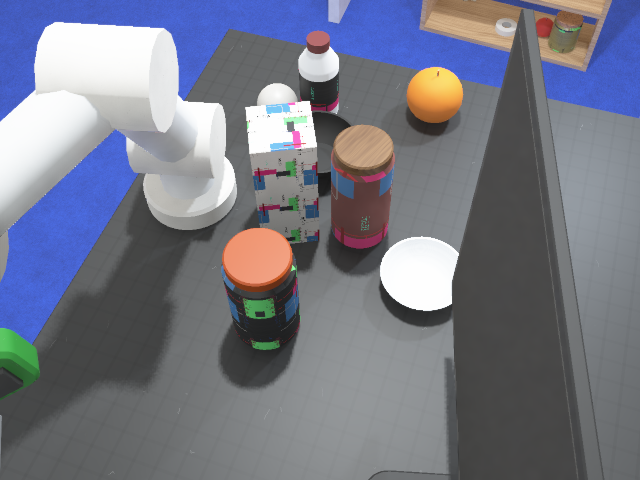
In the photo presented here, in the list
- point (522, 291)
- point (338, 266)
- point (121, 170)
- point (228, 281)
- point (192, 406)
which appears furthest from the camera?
point (121, 170)

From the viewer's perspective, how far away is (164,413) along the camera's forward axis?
30.92 inches

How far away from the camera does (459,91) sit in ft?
3.212

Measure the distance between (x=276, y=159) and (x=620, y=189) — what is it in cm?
47.1

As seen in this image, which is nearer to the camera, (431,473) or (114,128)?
(114,128)

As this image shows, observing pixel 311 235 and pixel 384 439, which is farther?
pixel 311 235

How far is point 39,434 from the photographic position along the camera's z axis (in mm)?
774

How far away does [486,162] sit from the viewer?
22.49 inches

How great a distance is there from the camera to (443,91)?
96.6cm

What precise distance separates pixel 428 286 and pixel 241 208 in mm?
260

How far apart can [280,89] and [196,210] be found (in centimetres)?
21.3

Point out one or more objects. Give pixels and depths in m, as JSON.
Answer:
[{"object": "jar", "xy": [262, 287], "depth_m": 0.715}, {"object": "box", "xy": [285, 169], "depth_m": 0.791}]

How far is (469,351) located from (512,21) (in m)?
2.107

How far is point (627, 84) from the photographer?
234.1 centimetres

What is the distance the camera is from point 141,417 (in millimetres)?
783

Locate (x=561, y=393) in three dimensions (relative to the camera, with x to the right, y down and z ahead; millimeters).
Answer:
(112, 71, 338)

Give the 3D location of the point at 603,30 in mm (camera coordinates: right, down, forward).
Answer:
(968, -715, 2491)

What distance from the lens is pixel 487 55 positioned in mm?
2429
